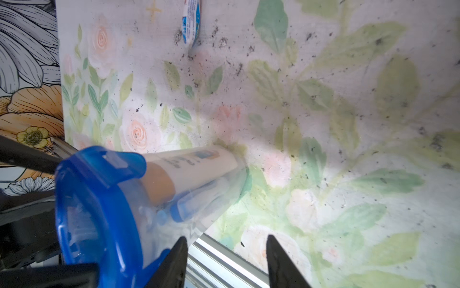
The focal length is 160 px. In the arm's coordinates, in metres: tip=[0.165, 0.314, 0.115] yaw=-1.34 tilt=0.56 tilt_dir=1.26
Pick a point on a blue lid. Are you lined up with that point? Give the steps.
Blue lid: pixel (98, 229)
Spot straight below the gripper: (271, 180)
Offset right in the image ~ -0.053 m
Offset up in the image ~ 0.016 m (measured parallel to the ground, though from here the point appears below the landing spot)
Image right, in the arm's axes = (cos(yaw), sin(yaw)) = (cos(-1.34), sin(-1.34)) = (0.229, -0.973)
Image up, in the arm's axes = (-sin(yaw), cos(yaw)) = (0.973, 0.229)
Move = offset right * image right + offset up * image up = -0.053 * (0.229, -0.973) + 0.016 * (0.973, 0.229) = (0.003, 0.055) m
Target = tip + move = (0.165, 0.314) + (0.003, 0.055) = (0.168, 0.369) m
Distance to move = sqrt(0.003**2 + 0.055**2) = 0.055 m
Lined up (within 0.02 m)? 0.055 >= 0.02, so no
